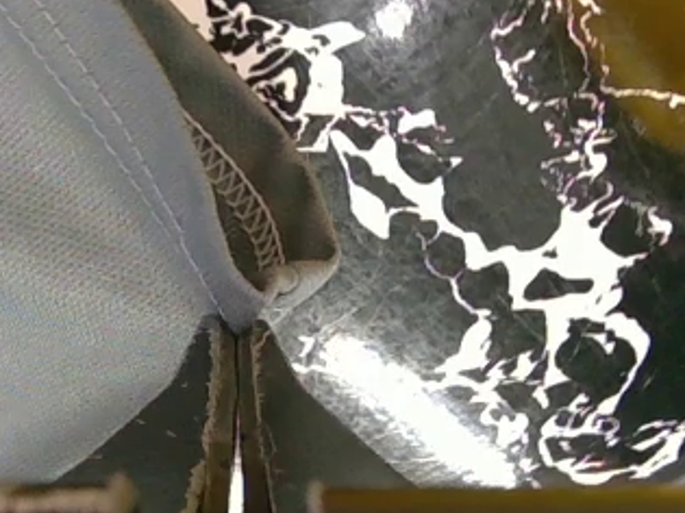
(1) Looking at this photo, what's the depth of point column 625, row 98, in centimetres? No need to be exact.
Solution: Close to 19 centimetres.
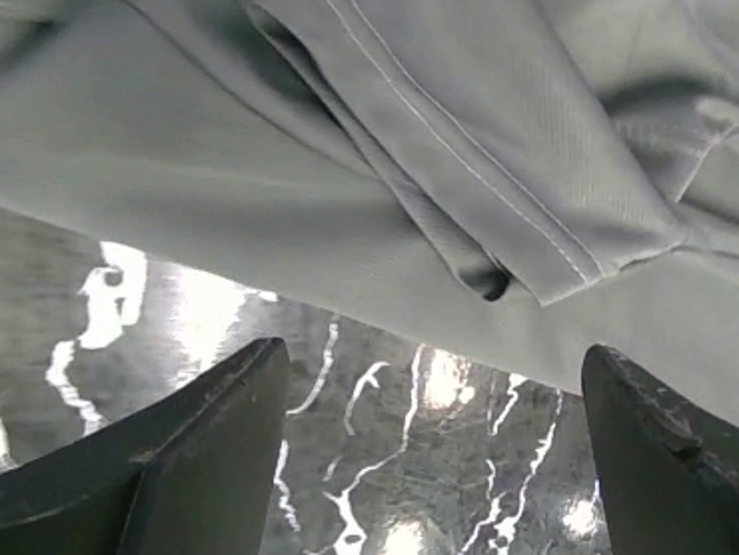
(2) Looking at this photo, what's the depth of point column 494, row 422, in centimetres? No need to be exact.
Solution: Close to 28 centimetres.
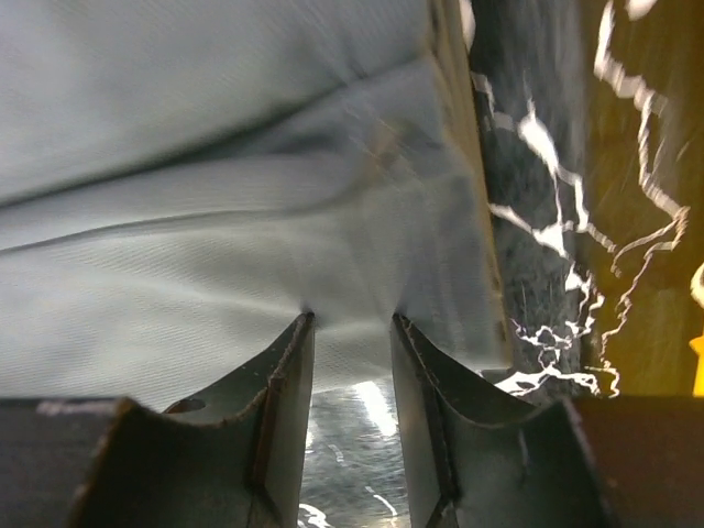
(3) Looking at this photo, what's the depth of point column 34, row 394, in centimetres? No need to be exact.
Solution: Close to 18 centimetres.
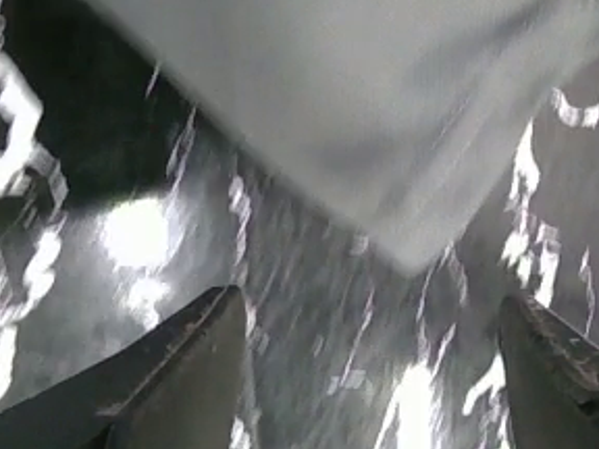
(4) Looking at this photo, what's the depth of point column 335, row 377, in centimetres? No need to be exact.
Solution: Close to 21 centimetres.
